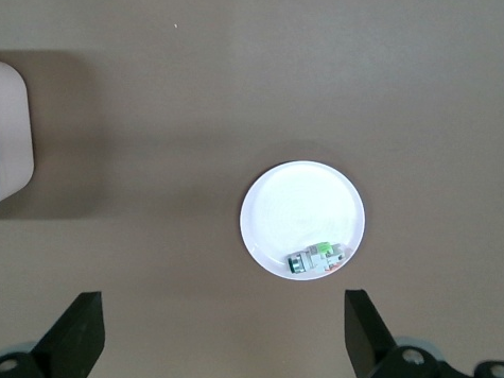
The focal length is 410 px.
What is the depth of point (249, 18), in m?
0.584
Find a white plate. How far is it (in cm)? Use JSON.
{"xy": [301, 205], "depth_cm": 61.5}
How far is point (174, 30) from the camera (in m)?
0.590
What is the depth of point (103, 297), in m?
0.657
